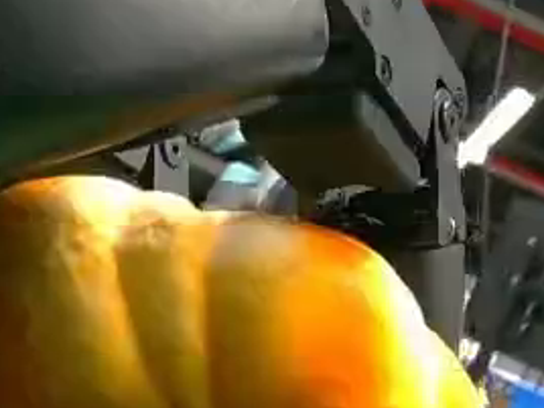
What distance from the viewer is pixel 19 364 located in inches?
3.93

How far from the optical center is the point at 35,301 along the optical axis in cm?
10.0

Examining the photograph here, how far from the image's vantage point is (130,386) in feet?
0.332

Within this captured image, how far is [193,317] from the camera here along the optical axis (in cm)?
10.4

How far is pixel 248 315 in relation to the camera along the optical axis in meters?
0.103

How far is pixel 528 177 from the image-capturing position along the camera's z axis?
4.765 metres

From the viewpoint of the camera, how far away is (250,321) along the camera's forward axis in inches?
4.06

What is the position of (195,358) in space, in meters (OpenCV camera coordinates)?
(-0.010, 0.020, 0.103)

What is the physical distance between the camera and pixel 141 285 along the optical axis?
10.4 centimetres

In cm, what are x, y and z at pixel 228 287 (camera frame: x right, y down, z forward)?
(-0.6, 1.1, 10.5)

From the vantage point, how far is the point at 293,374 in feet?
0.335
